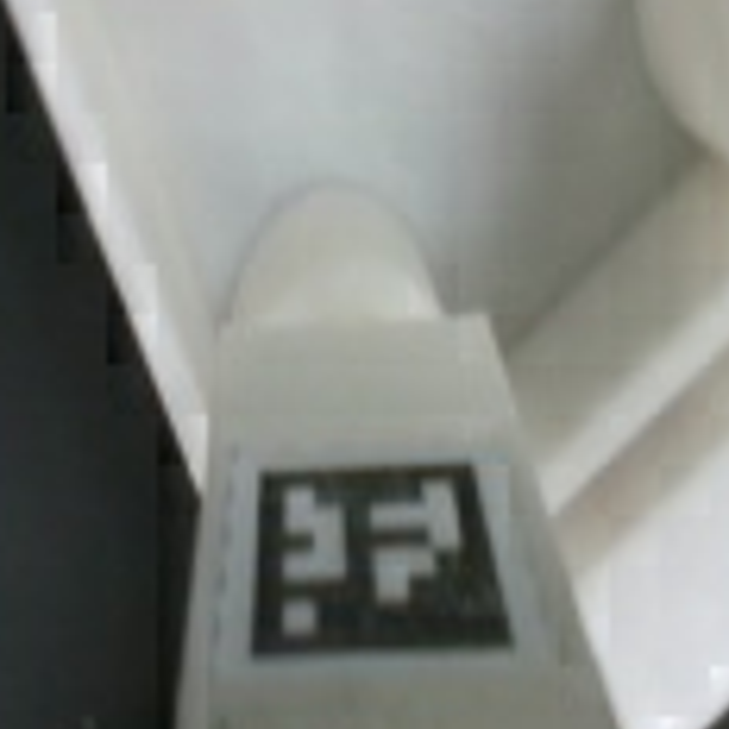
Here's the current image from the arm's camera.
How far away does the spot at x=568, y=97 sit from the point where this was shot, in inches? 5.8 in
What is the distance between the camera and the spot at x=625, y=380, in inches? 5.1 in
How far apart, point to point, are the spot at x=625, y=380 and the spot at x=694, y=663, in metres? 0.023 m
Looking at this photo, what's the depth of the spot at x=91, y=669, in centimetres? 15.4 cm
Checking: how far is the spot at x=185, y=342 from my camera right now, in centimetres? 12.2 cm
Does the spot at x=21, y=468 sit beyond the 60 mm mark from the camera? Yes
